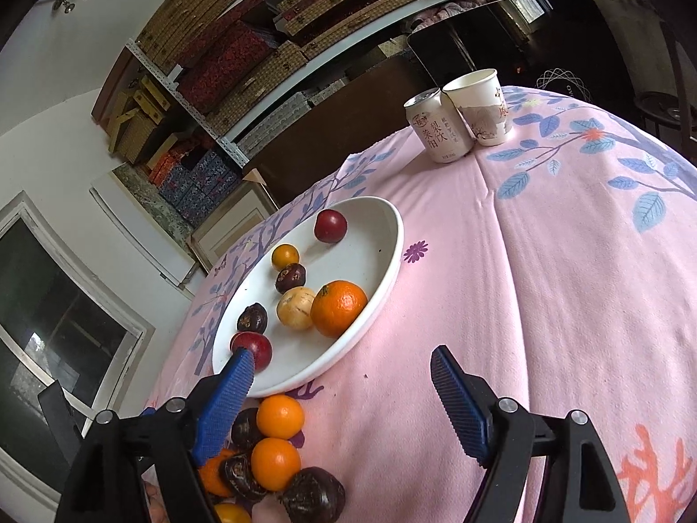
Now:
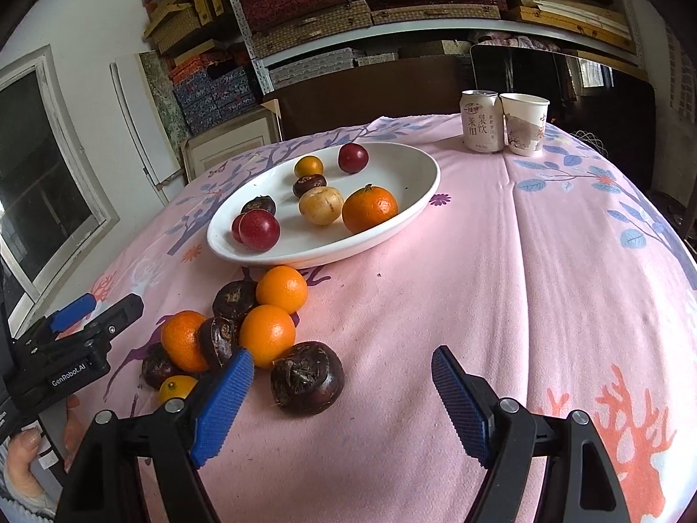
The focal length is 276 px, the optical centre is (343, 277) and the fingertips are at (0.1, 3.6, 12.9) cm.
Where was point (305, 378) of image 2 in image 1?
[303, 508]
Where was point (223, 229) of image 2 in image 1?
[226, 349]
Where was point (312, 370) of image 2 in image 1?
[307, 500]
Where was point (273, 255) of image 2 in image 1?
[268, 378]
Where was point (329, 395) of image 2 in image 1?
[328, 517]
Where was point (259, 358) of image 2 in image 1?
[272, 485]
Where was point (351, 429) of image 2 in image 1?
out of view
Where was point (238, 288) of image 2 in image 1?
[247, 418]
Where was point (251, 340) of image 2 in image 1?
[261, 471]
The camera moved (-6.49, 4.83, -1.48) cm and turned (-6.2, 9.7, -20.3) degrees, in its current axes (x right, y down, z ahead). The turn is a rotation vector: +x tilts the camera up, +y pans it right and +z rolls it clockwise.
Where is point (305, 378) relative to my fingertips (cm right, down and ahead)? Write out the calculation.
Same point in image 1: (303, 508)
Lens distortion: too large to triangulate
Depth ≈ 13.3 cm
Right of the camera ≈ -1.9 cm
Down from the camera ≈ 5.1 cm
From the fingertips = (right, down, depth) - fingertips = (-1.9, 5.1, 13.3) - (0.1, 3.6, 12.9) = (-2.0, 1.5, 0.4) cm
Between the fingers? maybe
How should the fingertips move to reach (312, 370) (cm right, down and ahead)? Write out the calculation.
Same point in image 1: (307, 500)
Lens distortion: too large to triangulate
Depth ≈ 13.7 cm
Right of the camera ≈ -1.6 cm
Down from the camera ≈ 4.8 cm
From the fingertips = (right, down, depth) - fingertips = (-1.6, 4.8, 13.7) - (0.1, 3.6, 12.9) = (-1.7, 1.2, 0.8) cm
Between the fingers? maybe
